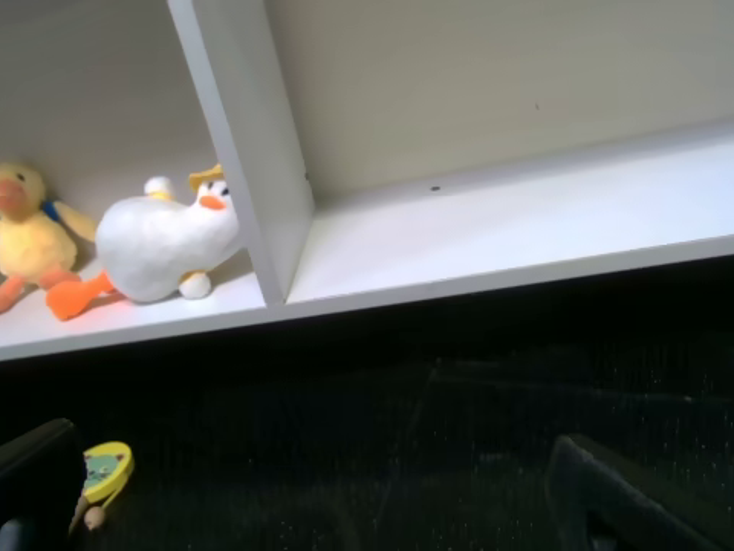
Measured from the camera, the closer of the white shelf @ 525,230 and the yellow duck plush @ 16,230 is the white shelf.
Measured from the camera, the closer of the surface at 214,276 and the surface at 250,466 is the surface at 250,466.
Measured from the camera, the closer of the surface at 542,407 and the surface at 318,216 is the surface at 542,407.
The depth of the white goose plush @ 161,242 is 0.33 m.
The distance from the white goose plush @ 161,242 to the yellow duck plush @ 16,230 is 0.19 m.
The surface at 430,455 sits 0.30 m from the camera.
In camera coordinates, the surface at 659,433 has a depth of 0.29 m.
